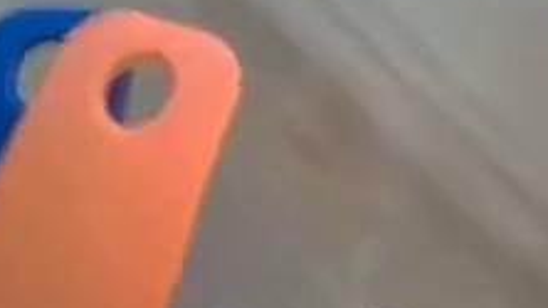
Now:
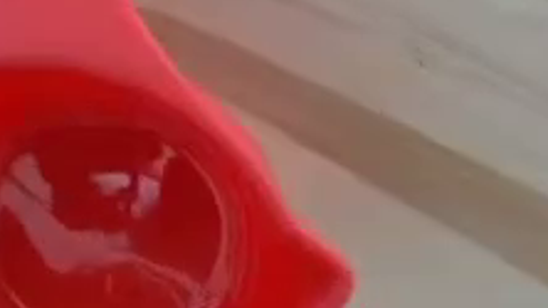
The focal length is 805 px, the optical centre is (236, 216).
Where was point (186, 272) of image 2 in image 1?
out of view
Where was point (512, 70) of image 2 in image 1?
out of view
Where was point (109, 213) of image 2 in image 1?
out of view
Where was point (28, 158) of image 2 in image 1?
out of view
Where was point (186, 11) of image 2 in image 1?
out of view
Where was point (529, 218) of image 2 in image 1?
out of view
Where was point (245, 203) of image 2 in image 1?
out of view
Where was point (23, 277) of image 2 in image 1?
out of view
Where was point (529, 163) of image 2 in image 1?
out of view
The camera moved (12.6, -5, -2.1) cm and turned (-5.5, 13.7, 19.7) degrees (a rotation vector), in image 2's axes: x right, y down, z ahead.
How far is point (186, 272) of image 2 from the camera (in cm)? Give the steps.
Match in image 1: out of view, so can't triangulate
Depth ≈ 14.8 cm
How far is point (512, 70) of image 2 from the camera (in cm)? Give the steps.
Match in image 1: out of view, so can't triangulate
Depth ≈ 14.1 cm
